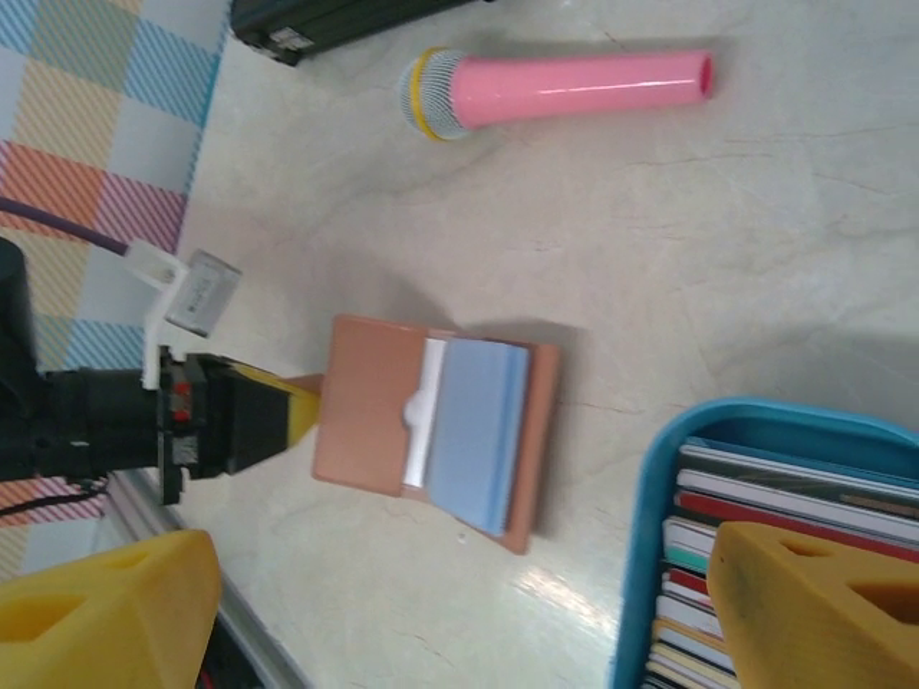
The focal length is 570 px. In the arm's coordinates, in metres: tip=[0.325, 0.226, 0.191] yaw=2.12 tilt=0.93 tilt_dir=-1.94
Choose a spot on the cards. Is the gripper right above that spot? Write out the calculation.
Cards: at (783, 495)
Where the gripper would land: (723, 513)
Error right in the picture ≈ 0.020 m
Error up in the picture ≈ 0.006 m
Picture right, in the arm's axes = (cos(yaw), sin(yaw)) = (cos(2.12), sin(2.12)) = (-0.522, 0.853)
Picture up, in the arm's axes = (-sin(yaw), cos(yaw)) = (-0.853, -0.522)
Move = error right · picture right + error up · picture up = 0.020 · (-0.522, 0.853) + 0.006 · (-0.853, -0.522) = (-0.016, 0.014) m
Target = tip + move = (0.325, 0.226) + (-0.016, 0.014) = (0.309, 0.240) m
Distance to move = √((-0.016)² + 0.014²) = 0.021 m
Lined up (within 0.02 m)? 0.021 ≥ 0.02, so no
